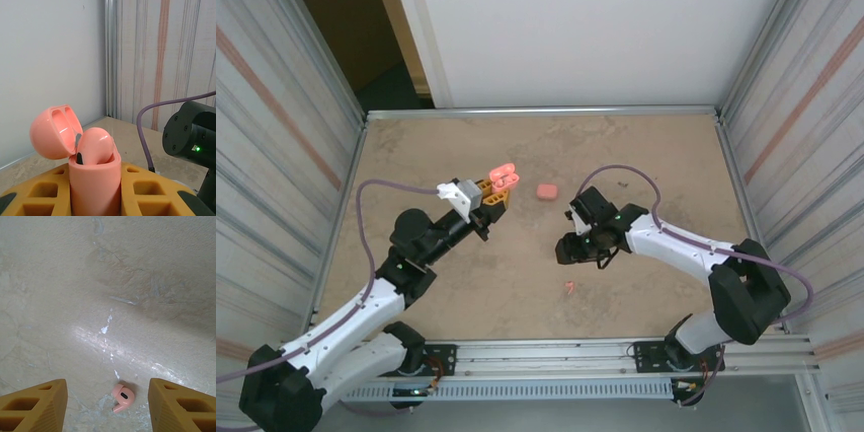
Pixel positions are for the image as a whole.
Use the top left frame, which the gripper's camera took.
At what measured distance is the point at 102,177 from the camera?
6.1 centimetres

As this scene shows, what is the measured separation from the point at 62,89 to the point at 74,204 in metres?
0.750

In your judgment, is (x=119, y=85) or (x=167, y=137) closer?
(x=167, y=137)

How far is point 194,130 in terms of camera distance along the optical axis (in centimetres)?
19.6

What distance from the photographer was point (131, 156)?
0.609 meters

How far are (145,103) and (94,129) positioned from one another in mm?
809

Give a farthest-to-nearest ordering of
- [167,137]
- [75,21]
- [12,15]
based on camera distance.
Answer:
[75,21]
[12,15]
[167,137]

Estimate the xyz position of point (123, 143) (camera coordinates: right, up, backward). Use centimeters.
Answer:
(6.1, -13.7, -69.0)

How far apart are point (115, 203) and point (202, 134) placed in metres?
0.165

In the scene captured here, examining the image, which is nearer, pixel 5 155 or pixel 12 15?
pixel 12 15

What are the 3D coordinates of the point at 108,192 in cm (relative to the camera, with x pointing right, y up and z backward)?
(0.0, -3.0, -6.3)

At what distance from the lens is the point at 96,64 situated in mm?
919

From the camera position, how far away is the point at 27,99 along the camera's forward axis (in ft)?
2.163

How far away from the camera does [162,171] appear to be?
543 mm

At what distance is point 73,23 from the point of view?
0.745 metres

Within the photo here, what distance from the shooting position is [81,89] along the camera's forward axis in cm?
87.3

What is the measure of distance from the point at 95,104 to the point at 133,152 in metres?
0.421
